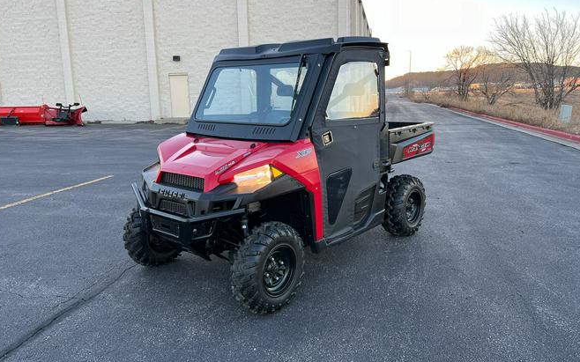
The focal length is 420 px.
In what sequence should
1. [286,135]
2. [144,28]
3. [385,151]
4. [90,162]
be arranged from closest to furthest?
[286,135] → [385,151] → [90,162] → [144,28]

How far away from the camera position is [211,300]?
379 centimetres

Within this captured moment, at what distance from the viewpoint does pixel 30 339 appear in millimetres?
3229

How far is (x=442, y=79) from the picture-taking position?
5336cm

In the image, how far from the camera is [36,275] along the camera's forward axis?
4353 mm

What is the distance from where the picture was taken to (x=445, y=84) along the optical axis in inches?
2013

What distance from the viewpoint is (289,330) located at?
3.32 meters

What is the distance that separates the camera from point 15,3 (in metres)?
24.2

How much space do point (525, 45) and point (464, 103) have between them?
9.61 meters

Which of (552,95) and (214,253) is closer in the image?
(214,253)

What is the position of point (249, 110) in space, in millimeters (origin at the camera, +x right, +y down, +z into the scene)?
(-383, -673, 4046)

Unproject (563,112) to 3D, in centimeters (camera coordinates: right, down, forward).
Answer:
(1242, -312, 1919)

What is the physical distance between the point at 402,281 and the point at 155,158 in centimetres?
874

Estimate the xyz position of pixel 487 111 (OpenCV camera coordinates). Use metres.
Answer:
(12.54, -4.41, 26.82)

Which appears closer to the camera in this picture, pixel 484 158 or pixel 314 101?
pixel 314 101

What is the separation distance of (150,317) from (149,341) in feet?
1.22

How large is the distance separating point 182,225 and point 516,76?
3373 cm

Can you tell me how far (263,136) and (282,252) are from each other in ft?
3.39

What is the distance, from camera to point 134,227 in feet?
13.6

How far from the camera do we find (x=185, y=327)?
11.1 ft

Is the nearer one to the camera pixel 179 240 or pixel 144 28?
pixel 179 240

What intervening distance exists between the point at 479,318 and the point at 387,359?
101 cm

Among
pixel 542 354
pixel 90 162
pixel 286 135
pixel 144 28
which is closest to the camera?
pixel 542 354
